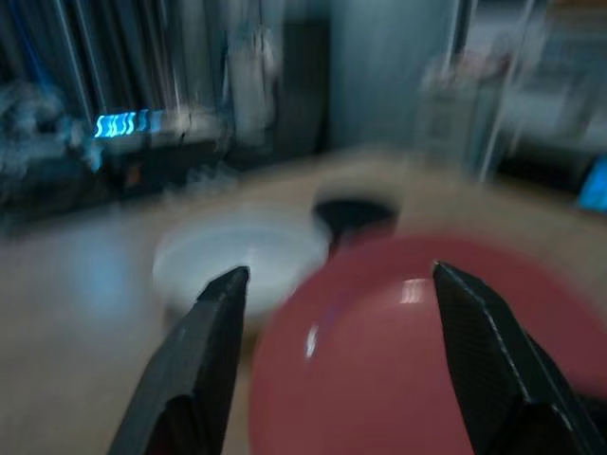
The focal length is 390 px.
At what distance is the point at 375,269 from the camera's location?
278mm

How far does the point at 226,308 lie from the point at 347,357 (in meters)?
0.18

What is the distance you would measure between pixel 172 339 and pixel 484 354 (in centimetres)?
6.2

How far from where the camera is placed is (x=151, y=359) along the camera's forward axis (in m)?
0.07

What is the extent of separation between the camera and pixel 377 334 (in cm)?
25.2

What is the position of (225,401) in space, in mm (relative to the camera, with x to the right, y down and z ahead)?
(-18, 38, 84)

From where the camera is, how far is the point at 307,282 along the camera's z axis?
26.4 cm

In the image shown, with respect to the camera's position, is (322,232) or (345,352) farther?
(322,232)

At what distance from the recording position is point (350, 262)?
281mm

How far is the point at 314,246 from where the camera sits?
358 mm

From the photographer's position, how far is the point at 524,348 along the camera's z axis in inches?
2.81

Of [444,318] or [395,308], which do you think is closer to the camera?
[444,318]

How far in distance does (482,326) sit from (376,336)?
0.18m

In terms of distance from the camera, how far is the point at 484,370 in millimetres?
77

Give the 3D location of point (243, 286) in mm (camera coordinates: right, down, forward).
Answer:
(-17, 15, 101)

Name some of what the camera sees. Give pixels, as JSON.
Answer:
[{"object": "blurred plate", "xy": [417, 352]}]

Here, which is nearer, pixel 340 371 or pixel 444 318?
pixel 444 318
